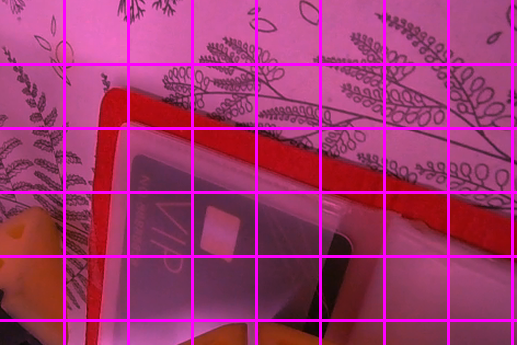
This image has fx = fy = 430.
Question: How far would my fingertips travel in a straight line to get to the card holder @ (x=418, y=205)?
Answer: About 46mm

